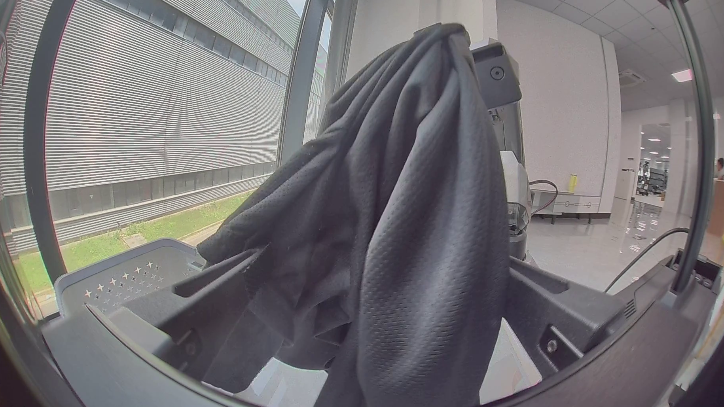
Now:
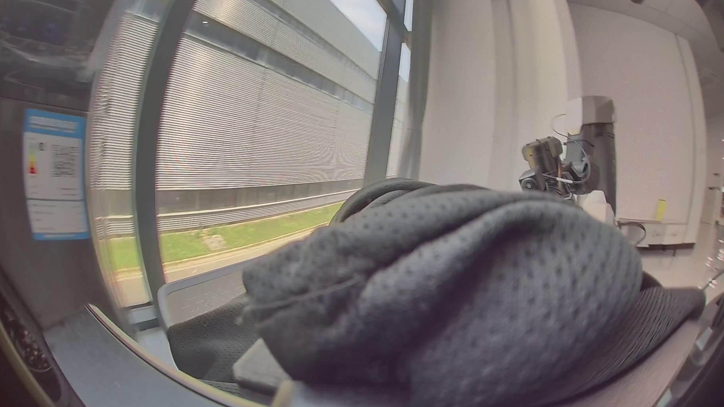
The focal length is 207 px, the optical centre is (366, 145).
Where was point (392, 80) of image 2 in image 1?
[310, 50]
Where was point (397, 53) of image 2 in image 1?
[318, 22]
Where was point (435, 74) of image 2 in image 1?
[357, 50]
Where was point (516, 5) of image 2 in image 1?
out of view
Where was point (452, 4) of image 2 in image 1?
out of view
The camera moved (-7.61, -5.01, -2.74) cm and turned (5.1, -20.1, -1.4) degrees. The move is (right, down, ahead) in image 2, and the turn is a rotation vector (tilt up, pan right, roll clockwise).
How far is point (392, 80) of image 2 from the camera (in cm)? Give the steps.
Match in image 1: (310, 50)
Lens distortion: small
Corrected for the turn = (310, 50) rotated by (-5.1, 20.1, 1.4) degrees = (387, 74)
Shift in y = 74 - 80 = -6 px, too small to triangulate
Depth ≈ 156.5 cm
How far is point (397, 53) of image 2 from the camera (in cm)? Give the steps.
Match in image 1: (318, 22)
Lens distortion: too large to triangulate
Depth ≈ 160.0 cm
